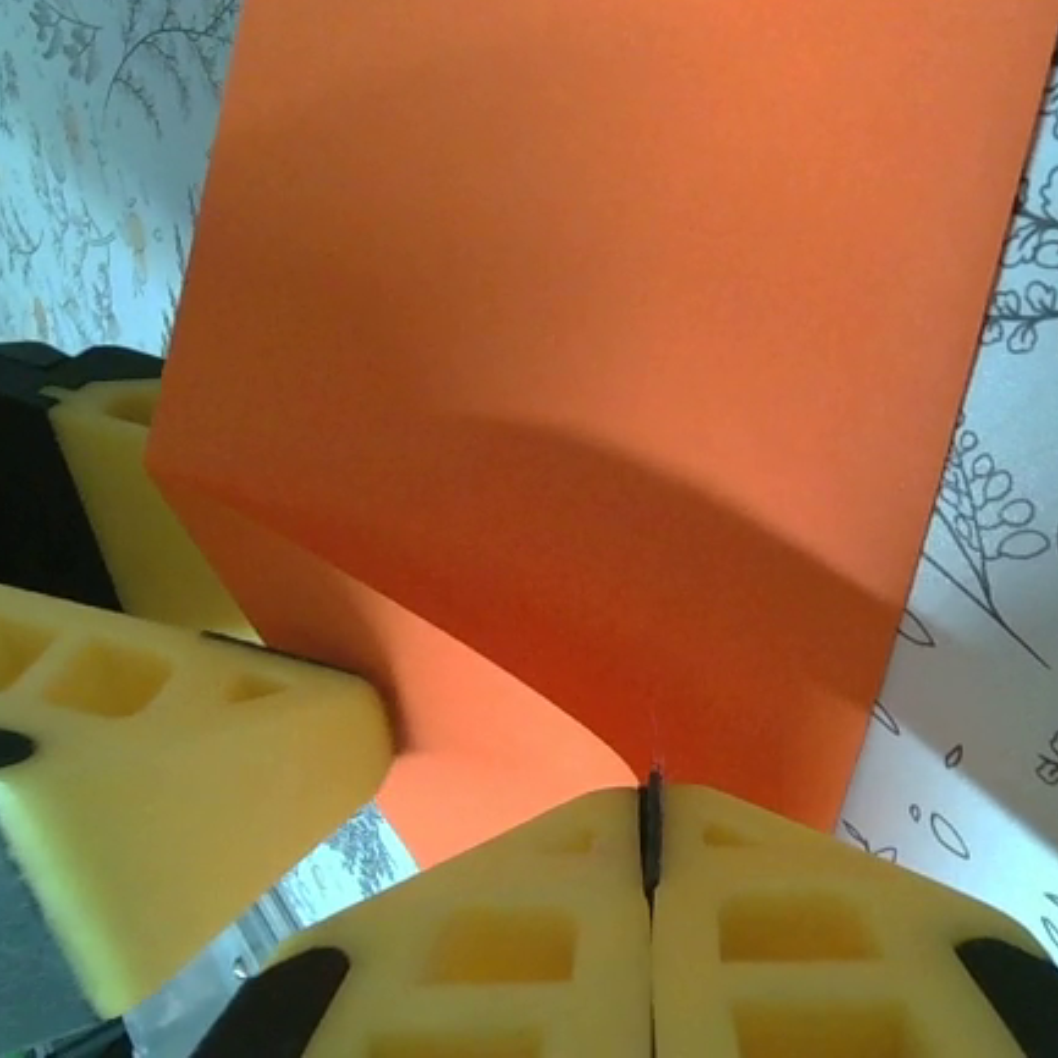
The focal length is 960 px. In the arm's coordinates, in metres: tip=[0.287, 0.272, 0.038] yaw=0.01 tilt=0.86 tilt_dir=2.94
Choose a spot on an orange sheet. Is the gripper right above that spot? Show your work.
Orange sheet: at (607, 208)
Going straight down, the gripper lands at: (802, 744)
Offset right in the picture ≈ -0.020 m
Offset up in the picture ≈ 0.059 m
Picture right, in the arm's axes = (cos(yaw), sin(yaw)) = (cos(0.01), sin(0.01)) = (1.000, 0.010)
Picture up, in the arm's axes = (-sin(yaw), cos(yaw)) = (-0.010, 1.000)
Move = offset right × picture right + offset up × picture up = -0.020 × (1.000, 0.010) + 0.059 × (-0.010, 1.000) = (-0.021, 0.059) m
Target = tip + move = (0.287, 0.272) + (-0.021, 0.059) = (0.266, 0.331) m
Distance to move = √((-0.021)² + 0.059²) = 0.063 m
Lined up (within 0.02 m)? 0.063 ≥ 0.02, so no
